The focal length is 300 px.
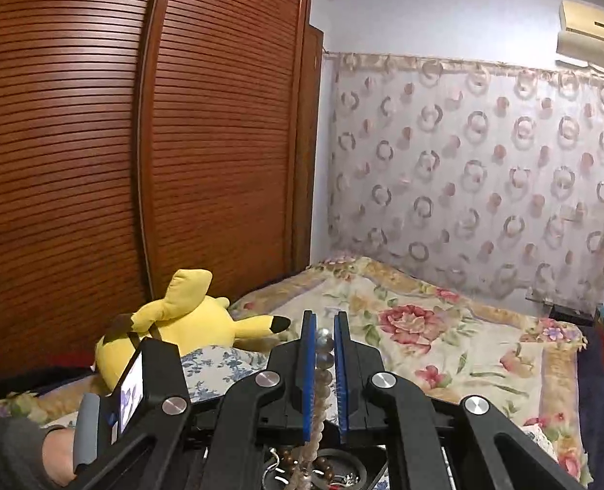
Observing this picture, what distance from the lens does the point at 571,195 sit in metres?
1.26

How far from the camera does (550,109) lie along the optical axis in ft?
4.01

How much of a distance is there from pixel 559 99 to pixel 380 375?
2.12m

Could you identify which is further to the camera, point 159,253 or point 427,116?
point 427,116

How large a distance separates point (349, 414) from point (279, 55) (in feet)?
4.37

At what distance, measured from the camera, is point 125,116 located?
72.0 cm

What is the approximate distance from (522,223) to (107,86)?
2180 millimetres

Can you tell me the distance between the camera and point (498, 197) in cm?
159.2

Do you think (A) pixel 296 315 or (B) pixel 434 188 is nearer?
(A) pixel 296 315

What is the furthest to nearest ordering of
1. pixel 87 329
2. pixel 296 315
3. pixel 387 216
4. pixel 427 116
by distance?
pixel 387 216
pixel 427 116
pixel 296 315
pixel 87 329

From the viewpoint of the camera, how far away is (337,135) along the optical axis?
2.20 m

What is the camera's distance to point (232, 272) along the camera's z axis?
47.08 inches

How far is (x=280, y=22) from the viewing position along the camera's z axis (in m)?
1.02

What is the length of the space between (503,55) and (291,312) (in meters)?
2.00

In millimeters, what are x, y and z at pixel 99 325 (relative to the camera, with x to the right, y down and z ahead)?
(-664, 258, 784)

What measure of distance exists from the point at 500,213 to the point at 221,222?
1.65 metres

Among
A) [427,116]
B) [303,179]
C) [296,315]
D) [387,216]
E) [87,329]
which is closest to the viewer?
[87,329]

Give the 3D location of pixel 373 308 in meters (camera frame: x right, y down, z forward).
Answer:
(0.288, 0.261, 1.172)

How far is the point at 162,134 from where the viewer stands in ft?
2.64

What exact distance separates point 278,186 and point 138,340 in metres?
0.90

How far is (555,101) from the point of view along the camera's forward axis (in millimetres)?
1181

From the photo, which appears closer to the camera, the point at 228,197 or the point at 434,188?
the point at 228,197

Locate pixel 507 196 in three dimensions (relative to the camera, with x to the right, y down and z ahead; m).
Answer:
(1.292, -0.314, 1.553)
